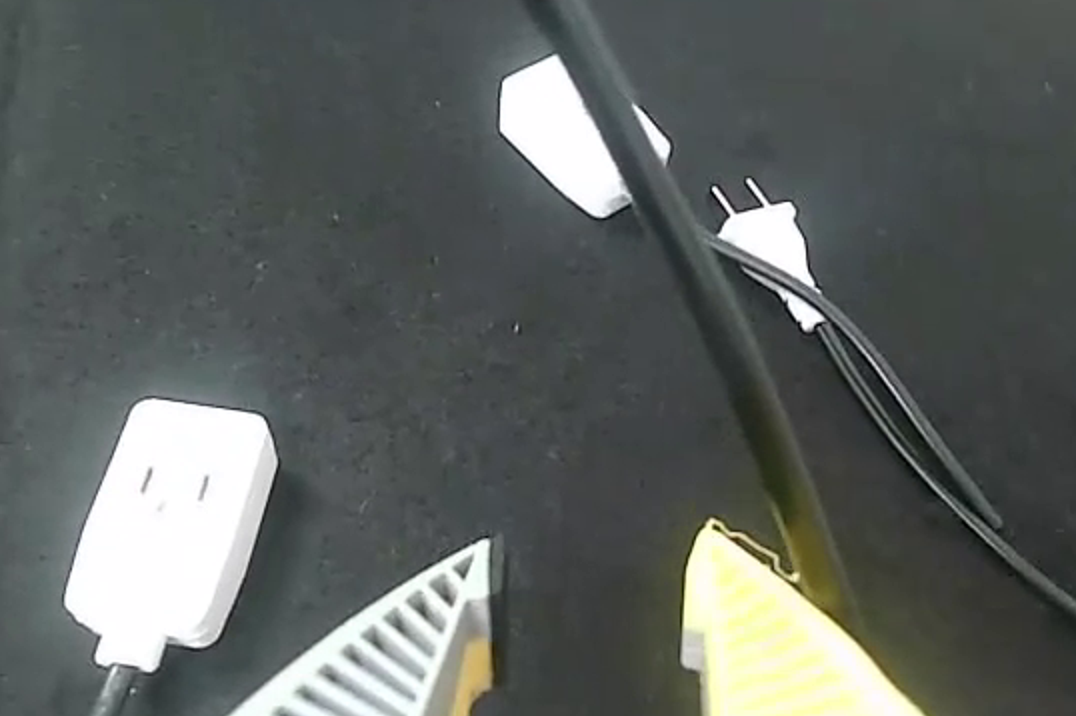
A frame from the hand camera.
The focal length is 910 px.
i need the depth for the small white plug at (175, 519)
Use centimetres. about 19.4 cm
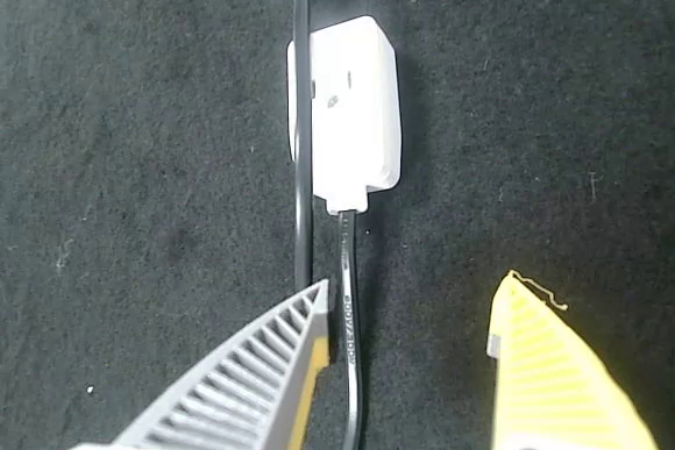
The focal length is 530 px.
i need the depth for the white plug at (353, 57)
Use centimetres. about 15.2 cm
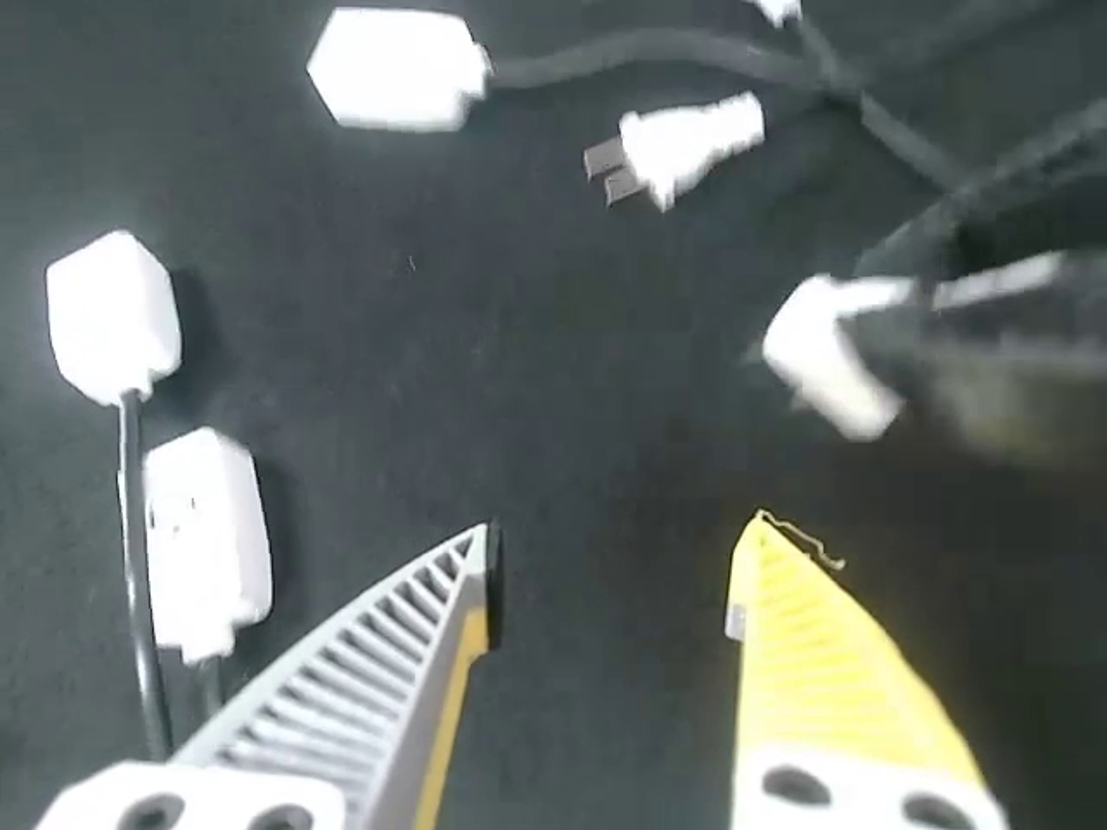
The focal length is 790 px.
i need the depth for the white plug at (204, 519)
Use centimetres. about 20.0 cm
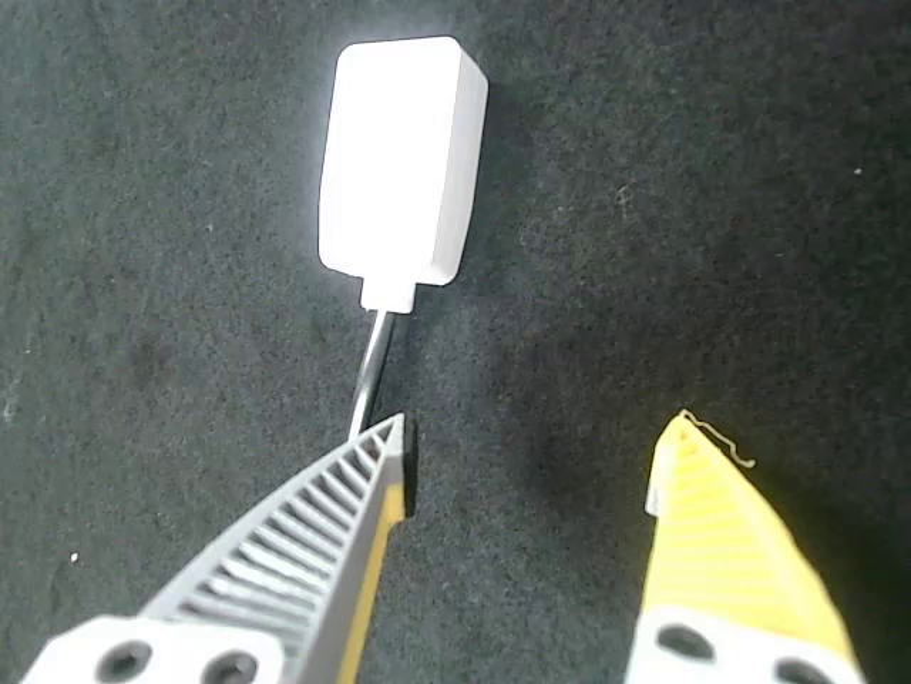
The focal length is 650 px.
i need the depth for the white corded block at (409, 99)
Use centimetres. about 13.6 cm
